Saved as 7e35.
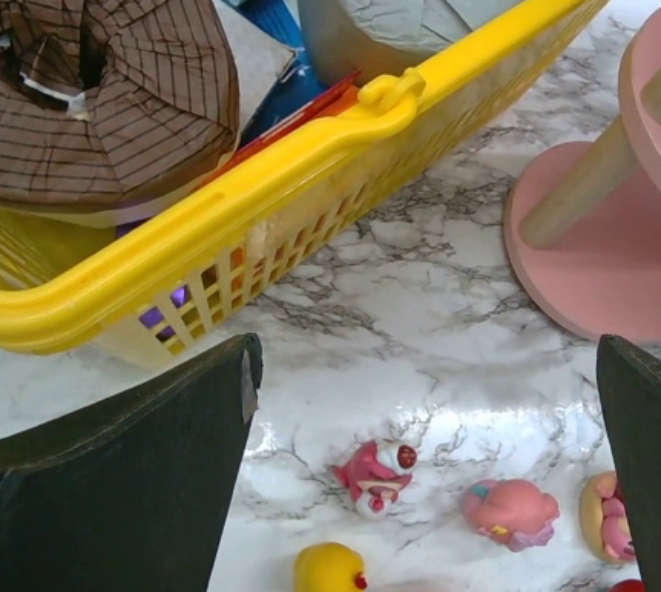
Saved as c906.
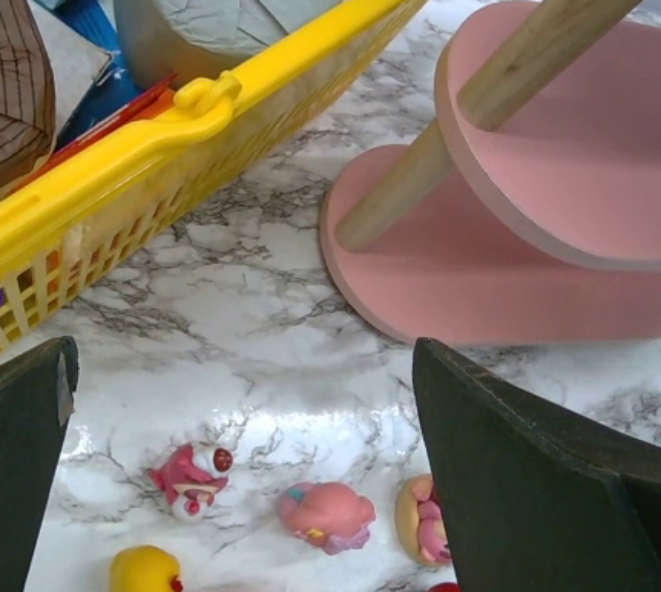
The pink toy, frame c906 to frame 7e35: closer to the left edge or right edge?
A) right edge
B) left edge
A
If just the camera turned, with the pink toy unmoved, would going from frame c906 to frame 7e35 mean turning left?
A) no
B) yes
B
